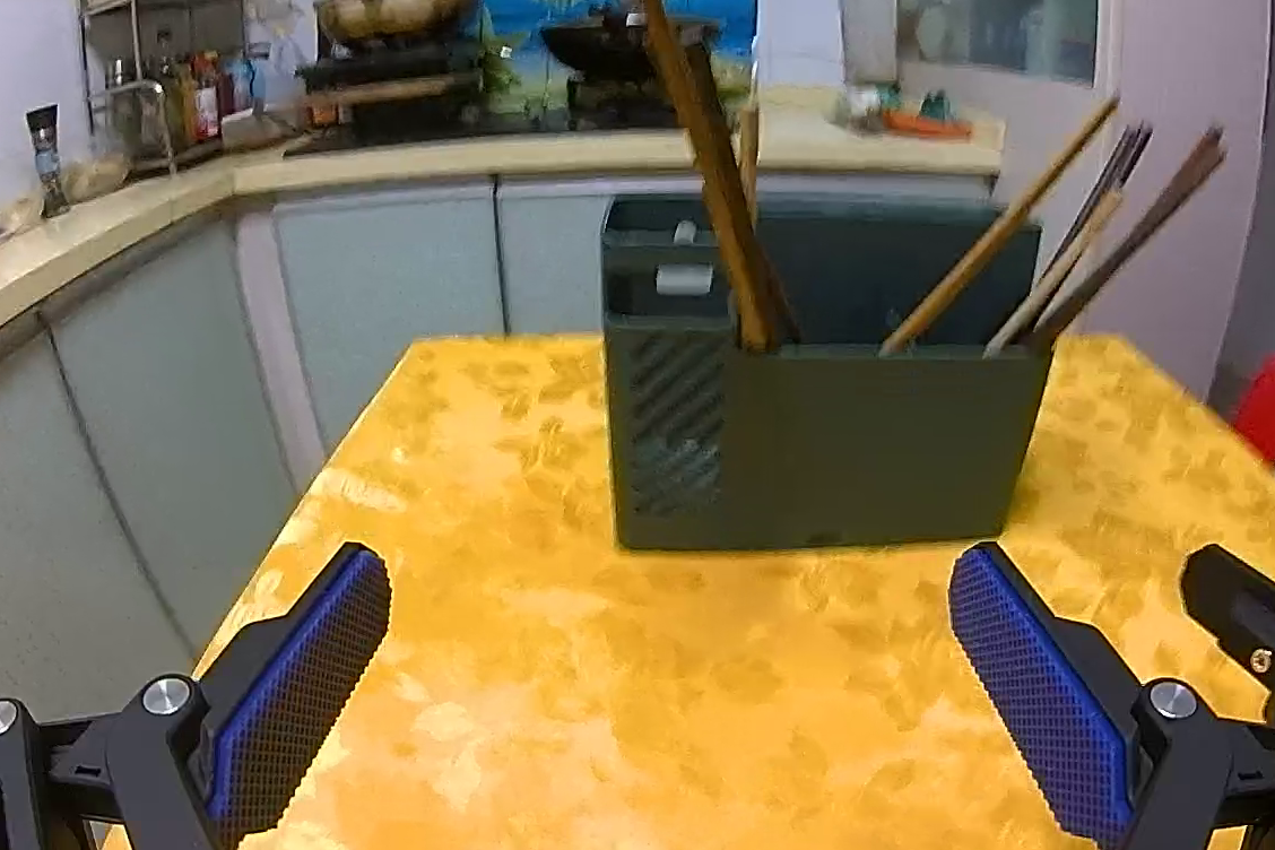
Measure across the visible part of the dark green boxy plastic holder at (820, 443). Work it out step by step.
Real size ≈ 16.9 cm
Edge pixels: (826, 197), (829, 544)
Size in the image = √((829 - 826)² + (544 - 197)²) = 347 px
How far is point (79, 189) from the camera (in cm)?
83.2
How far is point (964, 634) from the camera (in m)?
0.102
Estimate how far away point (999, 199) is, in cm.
96.3
